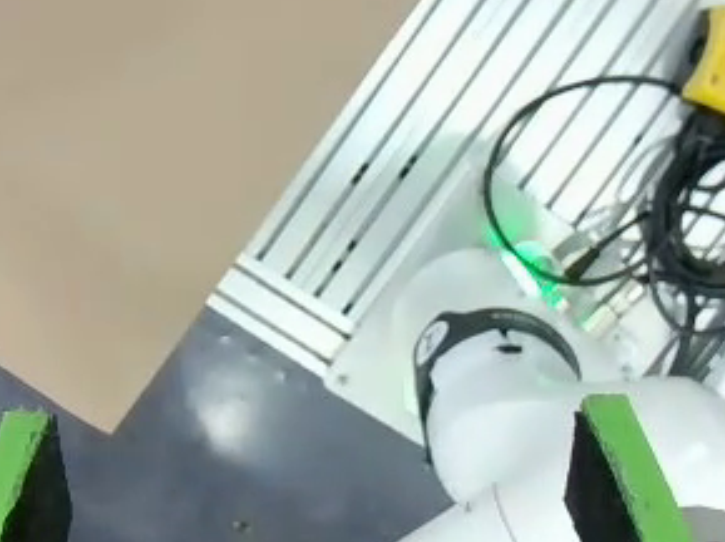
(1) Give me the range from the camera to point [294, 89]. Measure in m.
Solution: around 0.599 metres
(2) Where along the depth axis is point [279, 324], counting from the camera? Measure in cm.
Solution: around 80.6 centimetres
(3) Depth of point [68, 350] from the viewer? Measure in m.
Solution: around 0.658 metres
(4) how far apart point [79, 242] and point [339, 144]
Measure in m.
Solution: around 0.236 metres
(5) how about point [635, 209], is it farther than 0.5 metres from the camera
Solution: yes
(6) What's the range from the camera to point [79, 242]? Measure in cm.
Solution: around 63.1 centimetres
